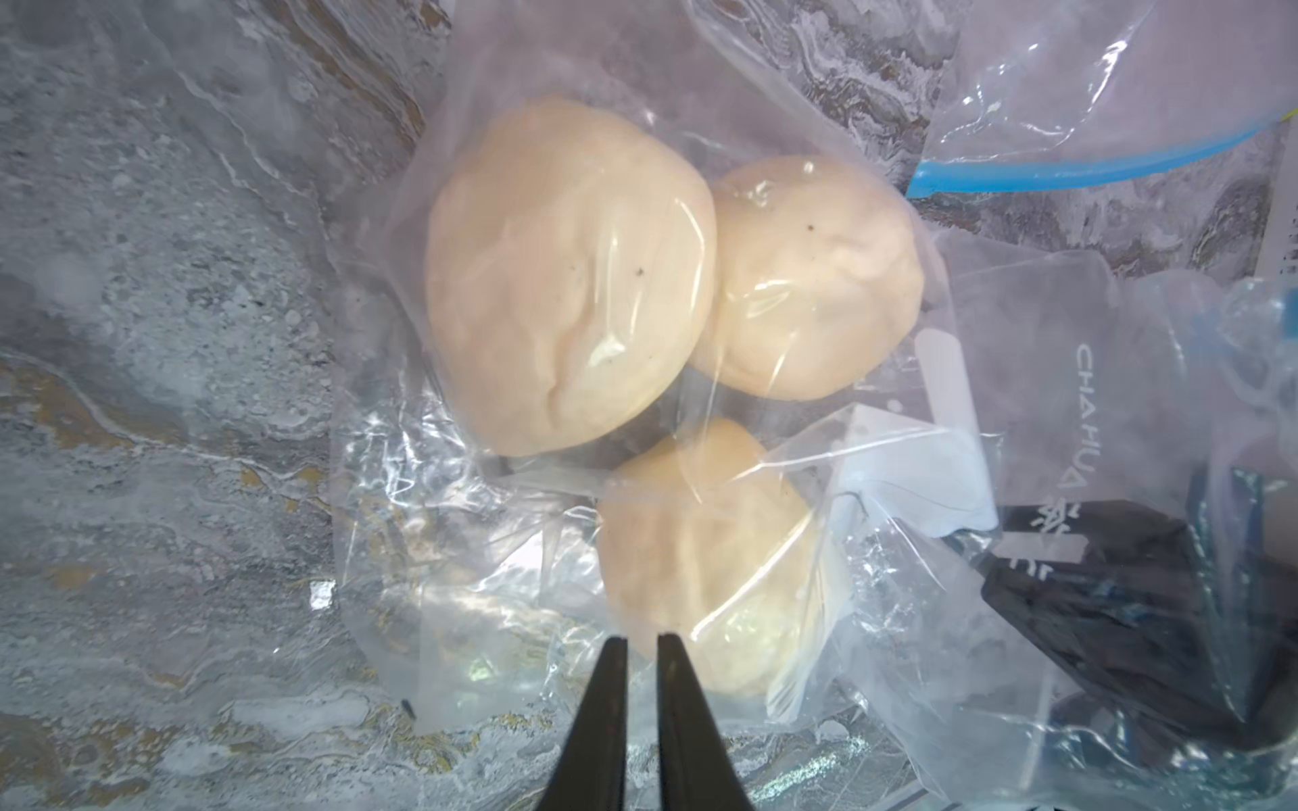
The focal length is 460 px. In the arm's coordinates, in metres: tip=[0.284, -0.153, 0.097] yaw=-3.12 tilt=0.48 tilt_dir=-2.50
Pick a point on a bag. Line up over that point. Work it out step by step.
Bag: at (1048, 63)
Where the gripper would land: (555, 495)
Offset right in the picture ≈ 0.261 m
Offset up in the picture ≈ 0.180 m
Picture right, in the arm's axes = (cos(yaw), sin(yaw)) = (cos(-3.12), sin(-3.12)) = (-1.000, -0.022)
Picture up, in the arm's axes = (-sin(yaw), cos(yaw)) = (0.022, -1.000)
Move = offset right × picture right + offset up × picture up = 0.261 × (-1.000, -0.022) + 0.180 × (0.022, -1.000) = (-0.257, -0.186) m
Goal = tip + move = (0.284, -0.153) + (-0.257, -0.186) = (0.027, -0.339) m
Distance to move = √((-0.257)² + (-0.186)²) = 0.317 m
Lined up to begin with (within 0.02 m)? 0.317 ≥ 0.02, so no
